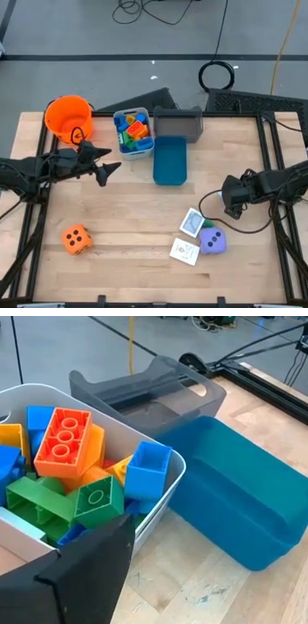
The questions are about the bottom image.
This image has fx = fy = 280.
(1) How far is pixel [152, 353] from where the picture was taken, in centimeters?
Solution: ~285 cm.
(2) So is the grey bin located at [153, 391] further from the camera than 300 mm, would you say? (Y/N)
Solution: Y.
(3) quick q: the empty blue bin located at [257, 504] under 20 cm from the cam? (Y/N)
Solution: N.
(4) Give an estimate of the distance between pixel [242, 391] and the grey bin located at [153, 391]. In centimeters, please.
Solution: ~25 cm.
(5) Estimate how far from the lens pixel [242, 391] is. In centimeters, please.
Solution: ~64 cm.
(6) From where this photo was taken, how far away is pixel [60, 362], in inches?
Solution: ~94 in.
